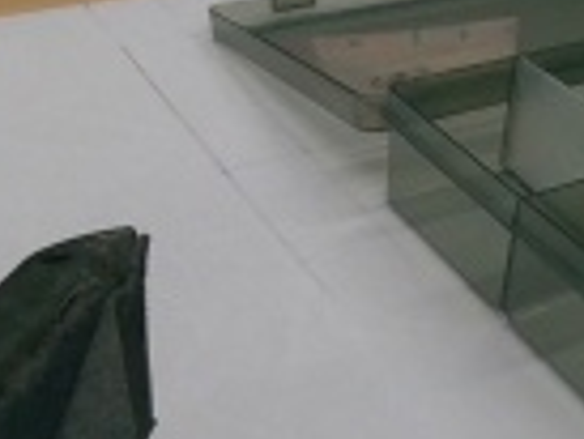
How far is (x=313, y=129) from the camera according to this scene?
1.087 ft

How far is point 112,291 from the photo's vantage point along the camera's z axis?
84mm

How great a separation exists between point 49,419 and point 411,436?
0.156 meters

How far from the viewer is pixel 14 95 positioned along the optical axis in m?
0.350

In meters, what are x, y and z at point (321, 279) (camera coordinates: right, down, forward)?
(0.009, 0.017, 0.263)

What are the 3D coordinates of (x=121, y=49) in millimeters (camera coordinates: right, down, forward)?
(-67, -68, 382)

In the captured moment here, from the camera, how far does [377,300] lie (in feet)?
0.841

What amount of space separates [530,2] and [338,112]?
0.161 metres

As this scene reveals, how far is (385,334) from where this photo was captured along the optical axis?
0.244m

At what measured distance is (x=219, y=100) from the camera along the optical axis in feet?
1.142

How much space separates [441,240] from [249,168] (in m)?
0.074

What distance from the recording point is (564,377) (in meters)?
0.229

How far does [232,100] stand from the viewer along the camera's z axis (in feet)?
1.142

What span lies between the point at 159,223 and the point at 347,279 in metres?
0.061

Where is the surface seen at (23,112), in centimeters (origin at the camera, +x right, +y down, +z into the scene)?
(-9.5, -3.8, 34.0)

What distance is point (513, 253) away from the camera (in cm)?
23.4
